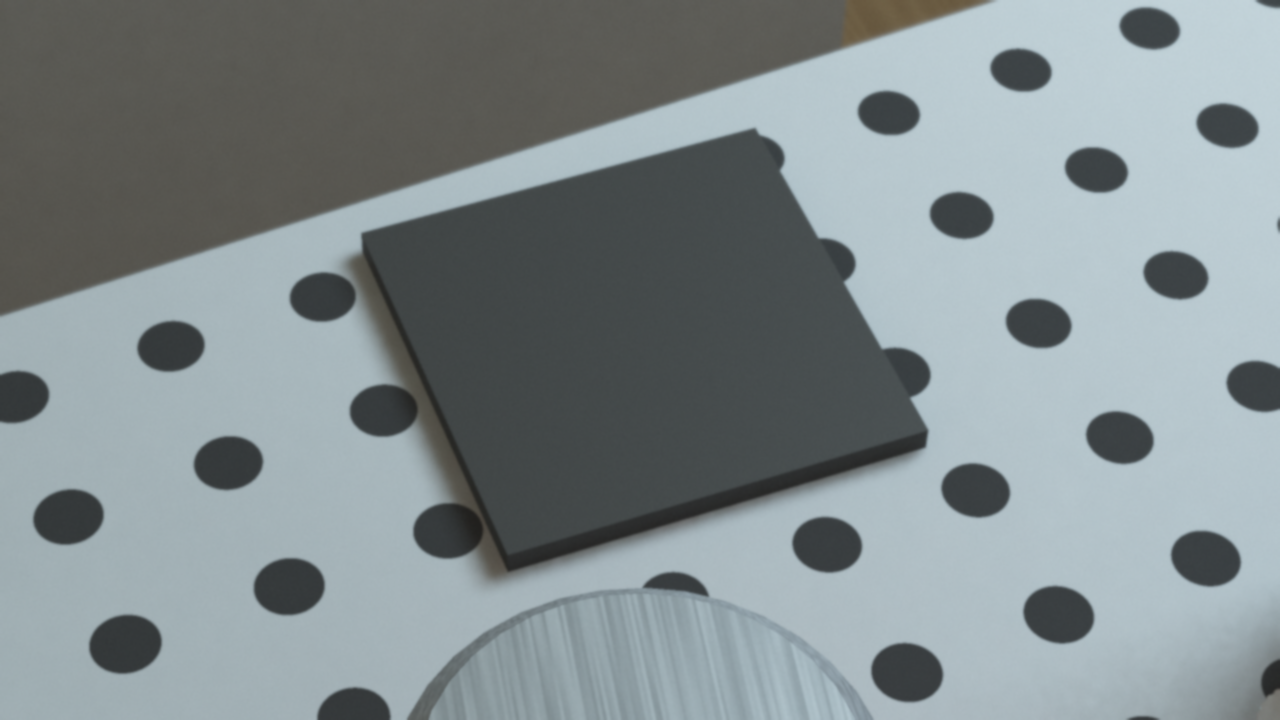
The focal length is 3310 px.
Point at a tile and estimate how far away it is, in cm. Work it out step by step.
Pixel: (638, 347)
Edge pixels: (431, 403), (842, 280)
Size in the image = sqrt((842 - 431)^2 + (403 - 280)^2) = 429 px
Physical size ≈ 9.0 cm
Distance = focal length * physical size / size in the image = 3310 * 9.0 / 429 = 69.4 cm
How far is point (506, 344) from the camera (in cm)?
66.8
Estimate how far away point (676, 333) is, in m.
0.671
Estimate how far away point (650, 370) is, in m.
0.665
